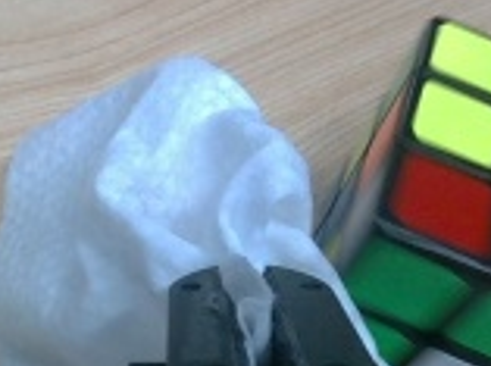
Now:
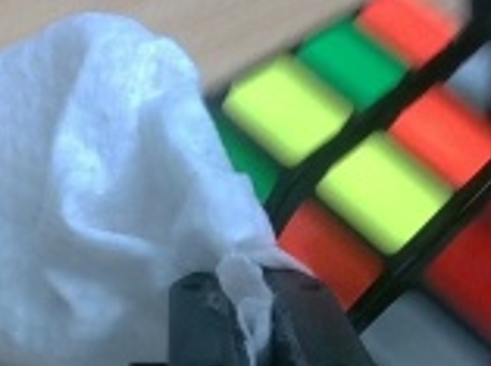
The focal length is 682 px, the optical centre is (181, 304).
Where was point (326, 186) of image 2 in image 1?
moved
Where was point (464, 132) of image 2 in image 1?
moved
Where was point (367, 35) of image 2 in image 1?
moved
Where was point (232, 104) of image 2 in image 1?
moved
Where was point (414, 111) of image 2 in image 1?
moved
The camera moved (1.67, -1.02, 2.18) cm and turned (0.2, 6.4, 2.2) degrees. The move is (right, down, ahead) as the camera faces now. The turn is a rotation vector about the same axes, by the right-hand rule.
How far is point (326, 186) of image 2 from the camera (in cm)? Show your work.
Same point in image 1: it moved, so can't triangulate
Depth ≈ 9.4 cm
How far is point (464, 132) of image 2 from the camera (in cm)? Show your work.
Same point in image 1: it moved, so can't triangulate
Depth ≈ 10.3 cm
